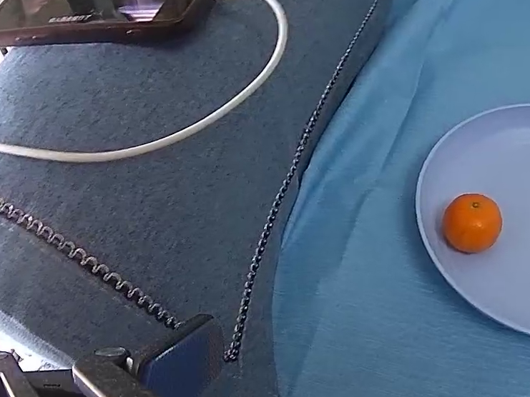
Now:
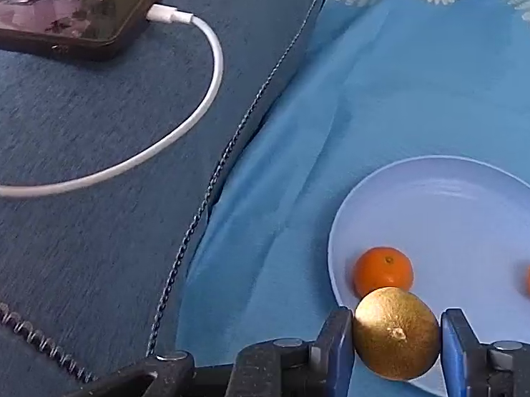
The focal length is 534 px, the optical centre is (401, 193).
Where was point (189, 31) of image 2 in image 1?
[257, 6]
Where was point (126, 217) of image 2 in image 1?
[211, 176]
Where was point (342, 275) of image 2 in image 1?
[431, 224]
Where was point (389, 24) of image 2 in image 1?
out of view
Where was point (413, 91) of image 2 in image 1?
[493, 48]
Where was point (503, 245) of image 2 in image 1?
out of view
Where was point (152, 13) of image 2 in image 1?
out of view
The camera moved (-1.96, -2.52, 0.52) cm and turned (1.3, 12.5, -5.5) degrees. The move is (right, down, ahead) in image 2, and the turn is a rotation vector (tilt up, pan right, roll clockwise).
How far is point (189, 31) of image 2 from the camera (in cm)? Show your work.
Match in image 1: (257, 6)
Lens distortion: too large to triangulate
Depth ≈ 25.8 cm
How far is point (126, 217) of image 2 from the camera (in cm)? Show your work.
Match in image 1: (211, 176)
Lens distortion: too large to triangulate
Depth ≈ 21.9 cm
